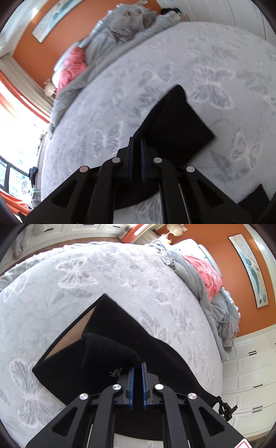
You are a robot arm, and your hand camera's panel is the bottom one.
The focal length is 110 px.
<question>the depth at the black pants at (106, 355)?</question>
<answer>109 mm</answer>
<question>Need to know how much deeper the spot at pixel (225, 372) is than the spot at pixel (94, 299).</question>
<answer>1350 mm</answer>
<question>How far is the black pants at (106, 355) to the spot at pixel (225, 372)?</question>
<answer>2362 mm</answer>
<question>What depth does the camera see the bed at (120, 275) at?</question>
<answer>250 mm</answer>
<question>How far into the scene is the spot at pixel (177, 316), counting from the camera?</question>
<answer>411 mm</answer>
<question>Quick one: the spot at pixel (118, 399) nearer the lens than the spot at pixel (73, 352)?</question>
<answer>Yes</answer>
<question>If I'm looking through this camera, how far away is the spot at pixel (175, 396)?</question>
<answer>64 mm</answer>
